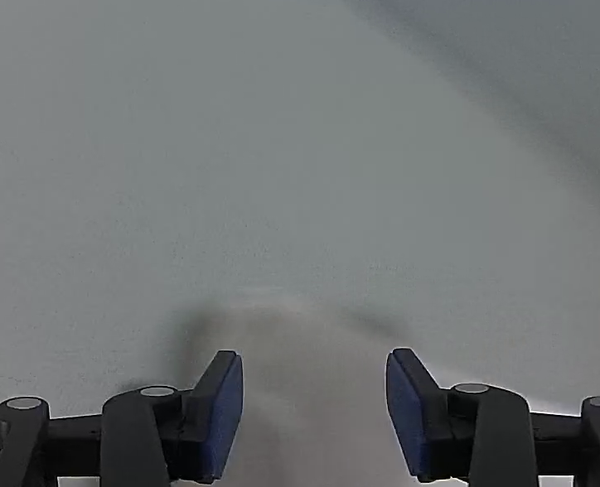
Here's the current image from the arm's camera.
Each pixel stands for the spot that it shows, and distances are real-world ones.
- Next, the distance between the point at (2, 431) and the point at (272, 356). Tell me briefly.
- roughly 16.2cm
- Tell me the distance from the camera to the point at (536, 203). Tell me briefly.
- Around 46.7cm.
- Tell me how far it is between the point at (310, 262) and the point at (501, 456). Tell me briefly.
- It's about 21.0cm.
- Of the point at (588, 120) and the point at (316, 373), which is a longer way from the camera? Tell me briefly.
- Farther: the point at (588, 120)
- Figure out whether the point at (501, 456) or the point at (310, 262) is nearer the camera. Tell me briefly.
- The point at (501, 456) is in front.
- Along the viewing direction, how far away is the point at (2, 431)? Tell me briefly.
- 8.8cm.
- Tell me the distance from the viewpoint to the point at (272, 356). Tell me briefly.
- I'd estimate 24.5cm.
